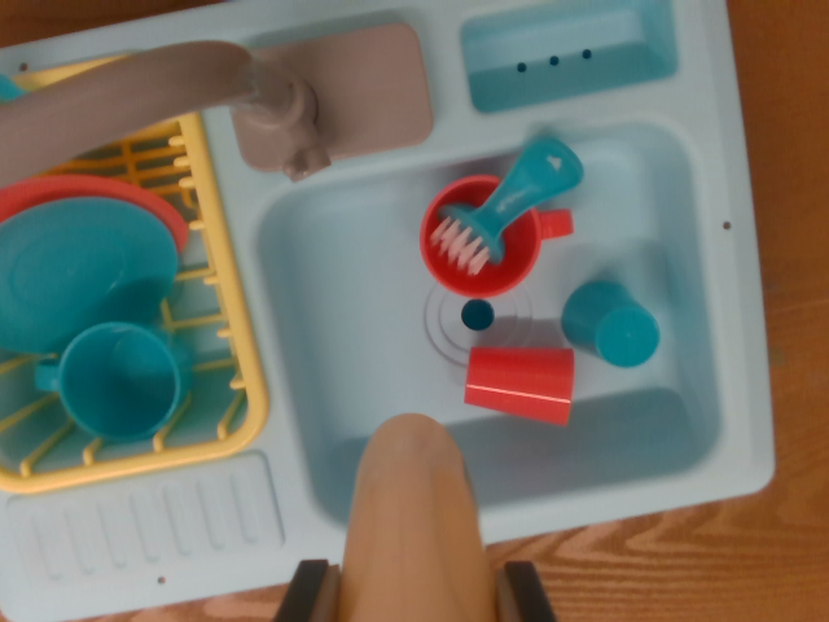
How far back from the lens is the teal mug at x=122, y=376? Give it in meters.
Around 0.420 meters
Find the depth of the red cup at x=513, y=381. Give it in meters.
Around 0.403 meters
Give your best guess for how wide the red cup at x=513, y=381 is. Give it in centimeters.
Around 3.4 centimeters
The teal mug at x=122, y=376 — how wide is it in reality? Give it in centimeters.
Around 6.0 centimeters
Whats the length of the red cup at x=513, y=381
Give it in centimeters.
Around 5.4 centimeters
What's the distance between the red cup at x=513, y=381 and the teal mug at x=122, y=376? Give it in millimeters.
Around 206 millimeters
